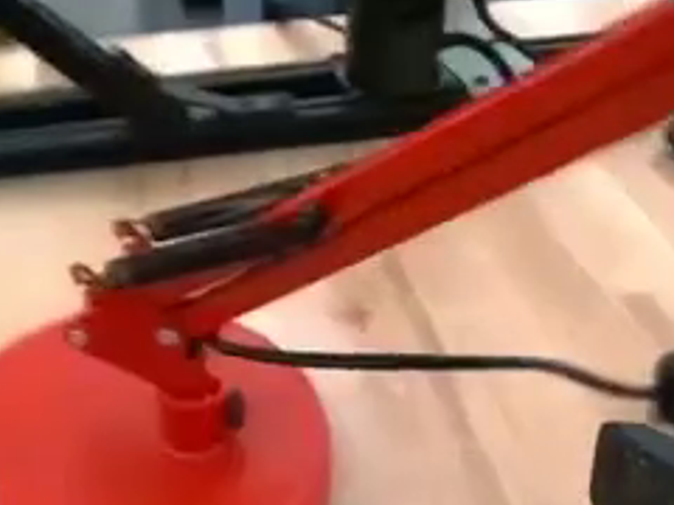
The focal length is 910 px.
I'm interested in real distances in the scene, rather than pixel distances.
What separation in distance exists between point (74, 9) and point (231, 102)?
1.980 meters

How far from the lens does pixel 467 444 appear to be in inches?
13.62

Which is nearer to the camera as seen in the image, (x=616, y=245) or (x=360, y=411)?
(x=360, y=411)

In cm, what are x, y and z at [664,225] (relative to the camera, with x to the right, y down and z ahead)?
(15.7, -1.2, 47.2)

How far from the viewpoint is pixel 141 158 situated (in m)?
0.507

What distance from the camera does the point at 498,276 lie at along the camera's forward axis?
43.4 cm

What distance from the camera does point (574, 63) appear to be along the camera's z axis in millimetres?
193

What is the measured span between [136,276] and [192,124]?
275 millimetres

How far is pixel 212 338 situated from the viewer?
0.897 feet

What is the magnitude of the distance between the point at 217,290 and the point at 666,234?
283 mm

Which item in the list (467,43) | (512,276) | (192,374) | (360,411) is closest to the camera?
(192,374)

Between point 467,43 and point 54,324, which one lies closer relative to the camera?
point 54,324

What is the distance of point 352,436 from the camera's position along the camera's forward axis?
0.348 meters

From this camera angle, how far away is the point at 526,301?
419mm

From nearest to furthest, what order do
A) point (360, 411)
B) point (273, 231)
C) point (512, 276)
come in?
point (273, 231) < point (360, 411) < point (512, 276)

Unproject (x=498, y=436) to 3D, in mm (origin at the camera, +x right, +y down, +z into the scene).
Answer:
(60, 70, 350)

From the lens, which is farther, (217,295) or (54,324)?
(54,324)

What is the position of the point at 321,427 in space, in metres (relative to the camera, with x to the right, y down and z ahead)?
(-0.006, 0.063, 0.327)

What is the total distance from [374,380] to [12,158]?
9.73 inches

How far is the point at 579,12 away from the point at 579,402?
393 mm

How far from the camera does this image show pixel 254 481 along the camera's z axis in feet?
0.986

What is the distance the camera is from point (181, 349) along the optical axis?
0.904 feet
